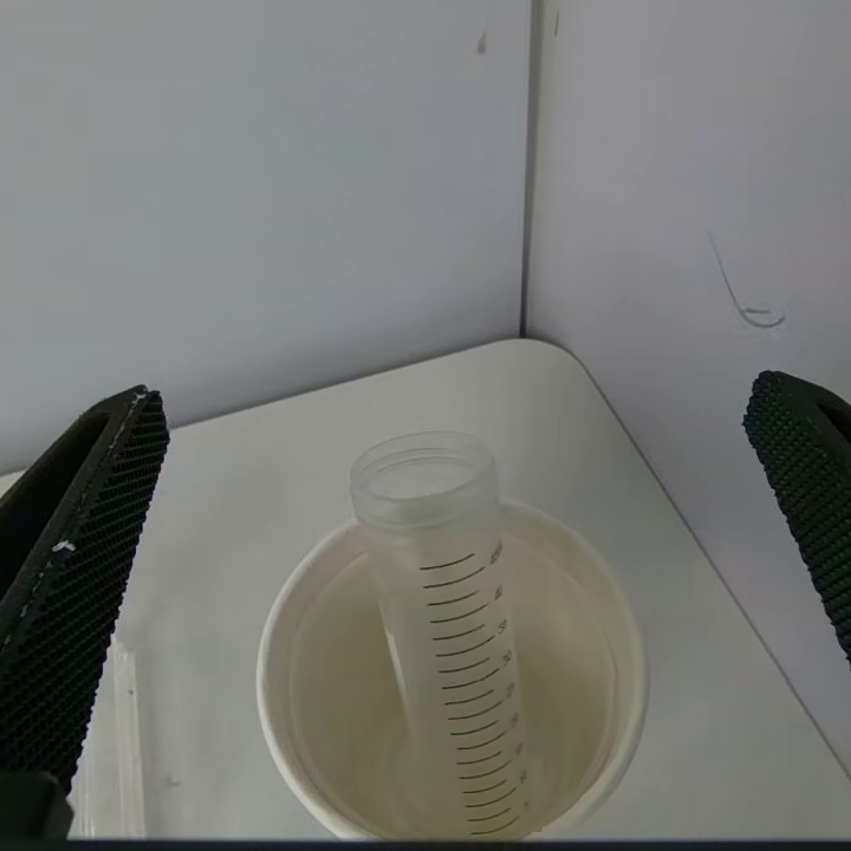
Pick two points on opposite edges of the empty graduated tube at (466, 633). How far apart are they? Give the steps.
Actual span ≈ 2.7 cm
Edge pixels: (389, 648), (510, 625)
Apparent span = √((510 − 389)² + (648 − 625)²) = 123 px
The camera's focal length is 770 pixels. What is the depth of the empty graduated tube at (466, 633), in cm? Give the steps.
Depth = focal length × actual span / apparent span = 770 × 2.7 / 123 = 16.9 cm
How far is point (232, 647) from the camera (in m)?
0.256
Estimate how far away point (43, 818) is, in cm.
6.0
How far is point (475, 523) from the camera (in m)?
0.174
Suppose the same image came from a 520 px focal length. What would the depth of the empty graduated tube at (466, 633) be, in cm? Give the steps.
Depth = focal length × actual span / apparent span = 520 × 2.7 / 123 = 11.4 cm
